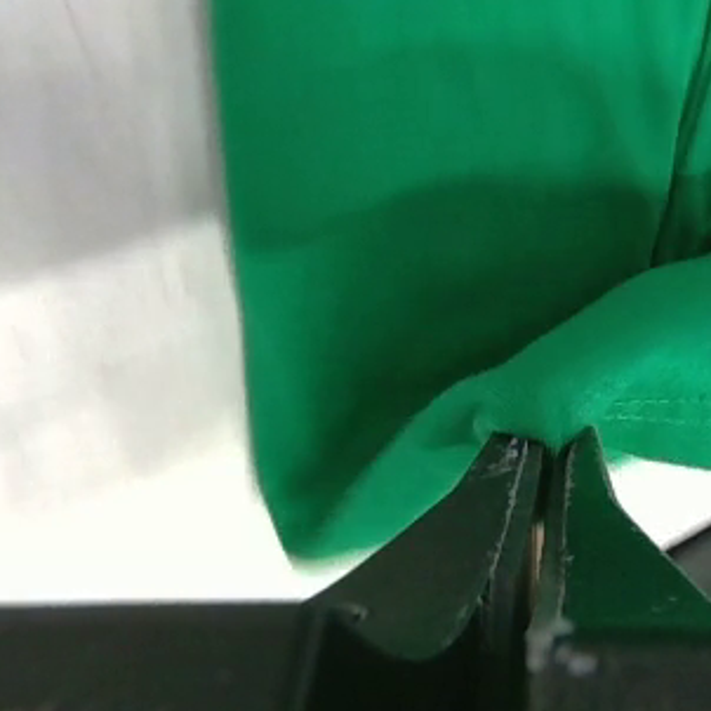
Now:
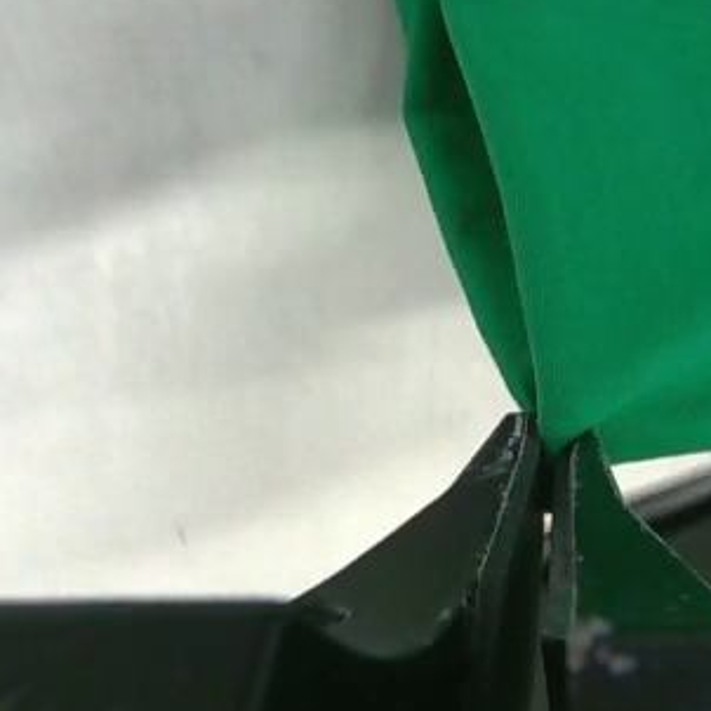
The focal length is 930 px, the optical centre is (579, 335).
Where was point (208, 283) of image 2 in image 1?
hidden
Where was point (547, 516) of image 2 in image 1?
on the gripper
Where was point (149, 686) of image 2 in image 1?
on the gripper
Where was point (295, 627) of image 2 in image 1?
on the gripper
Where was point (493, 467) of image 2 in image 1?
on the gripper
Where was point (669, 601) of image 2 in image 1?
on the gripper
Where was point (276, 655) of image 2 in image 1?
on the gripper
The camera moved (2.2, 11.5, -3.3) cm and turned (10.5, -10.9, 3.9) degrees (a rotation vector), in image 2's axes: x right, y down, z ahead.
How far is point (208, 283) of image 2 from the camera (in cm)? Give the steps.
Match in image 1: hidden, so can't triangulate
Depth ~ 22.8 cm
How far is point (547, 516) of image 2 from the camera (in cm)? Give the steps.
Match in image 1: it moves with the camera, so can't triangulate
Depth ~ 10.8 cm
